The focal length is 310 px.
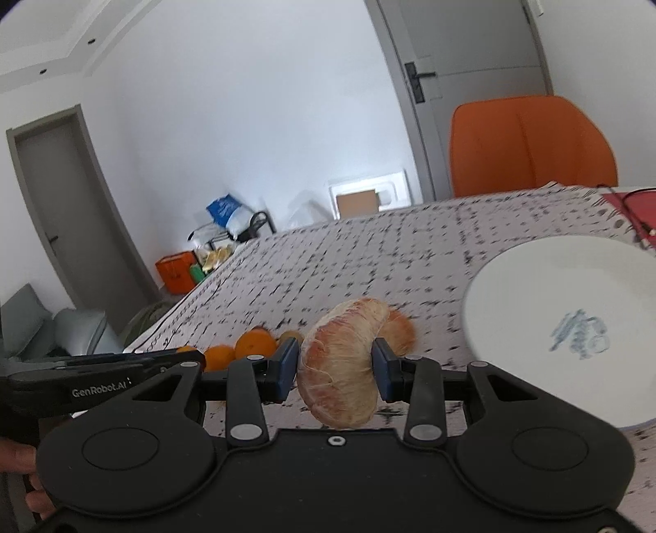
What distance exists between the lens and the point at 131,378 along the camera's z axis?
0.445ft

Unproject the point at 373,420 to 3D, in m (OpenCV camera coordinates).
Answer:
(0.025, 0.104, 0.195)

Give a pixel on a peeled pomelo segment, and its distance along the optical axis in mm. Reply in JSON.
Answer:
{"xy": [342, 365], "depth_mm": 117}

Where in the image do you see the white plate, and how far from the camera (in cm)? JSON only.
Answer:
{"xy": [574, 328], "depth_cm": 18.6}

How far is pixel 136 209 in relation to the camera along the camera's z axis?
2287 mm

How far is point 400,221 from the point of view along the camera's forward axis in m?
0.484

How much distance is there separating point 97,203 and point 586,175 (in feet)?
10.156

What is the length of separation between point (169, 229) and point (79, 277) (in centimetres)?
91.9

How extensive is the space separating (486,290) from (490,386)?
6.82 inches

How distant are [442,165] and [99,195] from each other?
8.868 feet

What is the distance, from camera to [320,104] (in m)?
1.562

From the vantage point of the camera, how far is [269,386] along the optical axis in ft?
0.297

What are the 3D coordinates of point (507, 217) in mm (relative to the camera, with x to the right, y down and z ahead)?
(234, -74, 371)

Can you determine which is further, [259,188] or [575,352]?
[259,188]

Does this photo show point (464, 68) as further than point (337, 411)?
Yes

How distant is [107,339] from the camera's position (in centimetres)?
123.8

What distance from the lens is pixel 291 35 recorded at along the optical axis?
53.45 inches

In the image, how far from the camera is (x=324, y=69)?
143.9 centimetres

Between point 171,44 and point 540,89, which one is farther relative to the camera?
point 171,44
